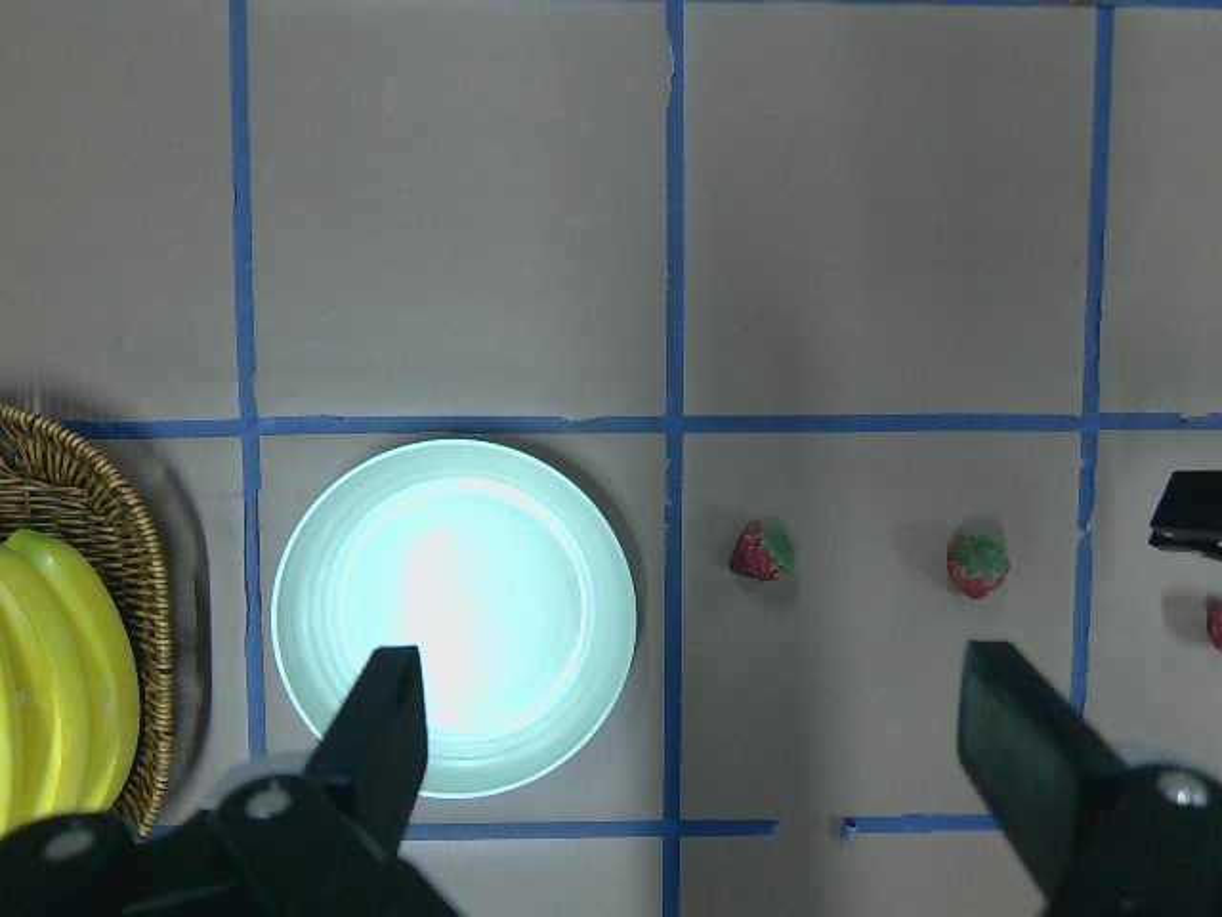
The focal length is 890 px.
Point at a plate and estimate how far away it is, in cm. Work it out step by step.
Pixel: (461, 549)
Opposite edges: (297, 525), (613, 700)
Apparent size = sqrt((613 - 297)^2 + (700 - 525)^2) = 361 px
Real size ≈ 19.8 cm
Depth = focal length * real size / apparent size = 890 * 19.8 / 361 = 48.8 cm
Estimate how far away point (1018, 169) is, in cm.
50.2
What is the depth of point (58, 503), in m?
0.488
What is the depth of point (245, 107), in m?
0.488
